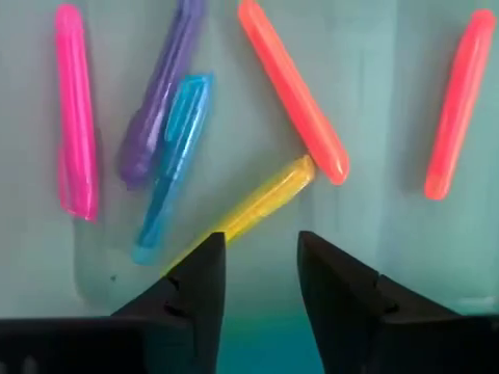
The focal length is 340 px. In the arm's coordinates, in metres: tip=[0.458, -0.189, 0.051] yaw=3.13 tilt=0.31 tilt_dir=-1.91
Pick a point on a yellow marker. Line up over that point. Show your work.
Yellow marker: at (258, 206)
Spot straight below the gripper: (246, 220)
Offset right in the picture ≈ 0.005 m
Offset up in the picture ≈ 0.006 m
Picture right, in the arm's axes = (cos(yaw), sin(yaw)) = (cos(3.13), sin(3.13)) = (-1.000, 0.012)
Picture up, in the arm's axes = (-sin(yaw), cos(yaw)) = (-0.012, -1.000)
Move = offset right × picture right + offset up × picture up = 0.005 × (-1.000, 0.012) + 0.006 × (-0.012, -1.000) = (-0.005, -0.006) m
Target = tip + move = (0.458, -0.189) + (-0.005, -0.006) = (0.453, -0.195) m
Length of the move = √((-0.005)² + (-0.006)²) = 0.008 m
Already lined up (within 0.02 m)? 0.008 < 0.02, so yes
